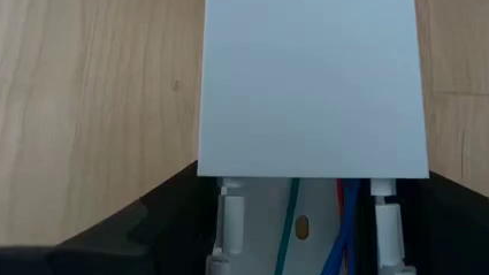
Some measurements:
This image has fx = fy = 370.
- Tell me how the hand must move, in its own frame, to be at the flat white lid at (302, 30).
- 0.3 centimeters to the left; 4.2 centimeters up; 1.1 centimeters back
